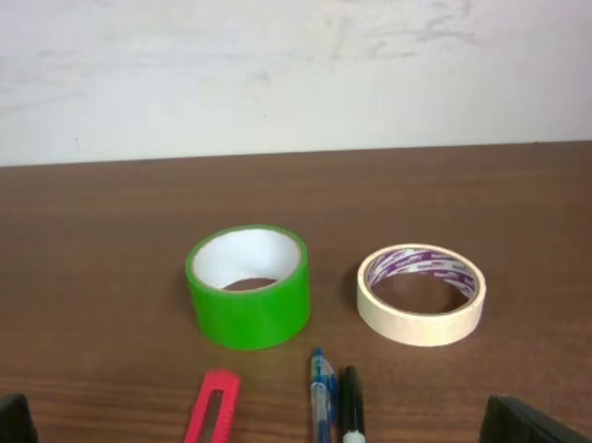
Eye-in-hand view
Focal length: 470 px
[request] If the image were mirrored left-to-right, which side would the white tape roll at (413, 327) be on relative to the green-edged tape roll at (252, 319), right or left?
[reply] Left.
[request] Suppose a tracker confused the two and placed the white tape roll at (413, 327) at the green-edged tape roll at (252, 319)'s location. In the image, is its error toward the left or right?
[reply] Left.
